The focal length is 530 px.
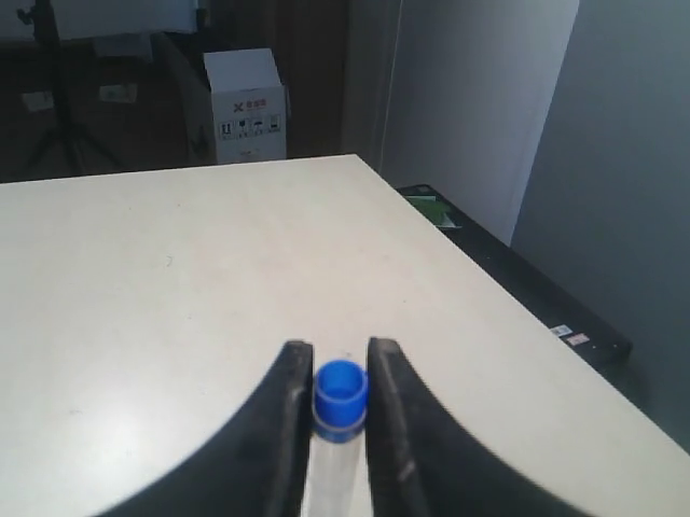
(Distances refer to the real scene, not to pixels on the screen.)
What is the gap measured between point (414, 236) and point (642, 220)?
357 millimetres

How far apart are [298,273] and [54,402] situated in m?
0.240

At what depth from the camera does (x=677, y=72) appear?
680 mm

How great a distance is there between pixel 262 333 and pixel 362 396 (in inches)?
13.93

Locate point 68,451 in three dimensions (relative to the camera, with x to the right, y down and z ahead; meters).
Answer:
(-0.178, 0.140, 0.348)

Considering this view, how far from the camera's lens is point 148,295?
49.0 centimetres

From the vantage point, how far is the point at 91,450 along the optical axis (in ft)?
1.148

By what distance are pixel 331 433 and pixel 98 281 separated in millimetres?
444

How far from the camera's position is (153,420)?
1.227 feet

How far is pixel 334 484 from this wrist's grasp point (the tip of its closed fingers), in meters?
0.035

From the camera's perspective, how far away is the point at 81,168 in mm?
1436

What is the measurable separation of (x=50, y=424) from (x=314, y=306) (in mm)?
227

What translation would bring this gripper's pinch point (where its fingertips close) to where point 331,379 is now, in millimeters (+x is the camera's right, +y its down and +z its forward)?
(-2, 1, 3)

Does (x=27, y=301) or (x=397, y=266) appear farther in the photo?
(x=397, y=266)

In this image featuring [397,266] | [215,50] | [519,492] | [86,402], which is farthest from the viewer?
[215,50]

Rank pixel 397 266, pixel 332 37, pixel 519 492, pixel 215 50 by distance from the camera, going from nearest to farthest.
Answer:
pixel 519 492 → pixel 397 266 → pixel 215 50 → pixel 332 37

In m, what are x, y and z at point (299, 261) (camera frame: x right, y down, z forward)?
(-0.047, 0.027, 0.561)

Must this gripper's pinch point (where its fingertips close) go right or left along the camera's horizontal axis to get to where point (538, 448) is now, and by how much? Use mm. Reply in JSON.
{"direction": "right", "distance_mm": 140}

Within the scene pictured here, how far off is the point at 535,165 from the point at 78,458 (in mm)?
834

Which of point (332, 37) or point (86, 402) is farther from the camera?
point (332, 37)

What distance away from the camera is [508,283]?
88.1 centimetres

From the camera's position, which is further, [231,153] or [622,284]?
[231,153]

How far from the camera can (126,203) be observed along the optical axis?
63.4 centimetres

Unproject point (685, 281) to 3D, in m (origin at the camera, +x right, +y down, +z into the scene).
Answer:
(0.446, 0.060, 0.701)

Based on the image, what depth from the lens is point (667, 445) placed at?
39.9 centimetres

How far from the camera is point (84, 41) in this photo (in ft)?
5.352

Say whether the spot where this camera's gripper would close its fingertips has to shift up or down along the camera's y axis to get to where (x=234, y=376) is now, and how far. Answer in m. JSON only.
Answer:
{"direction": "down", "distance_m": 0.077}
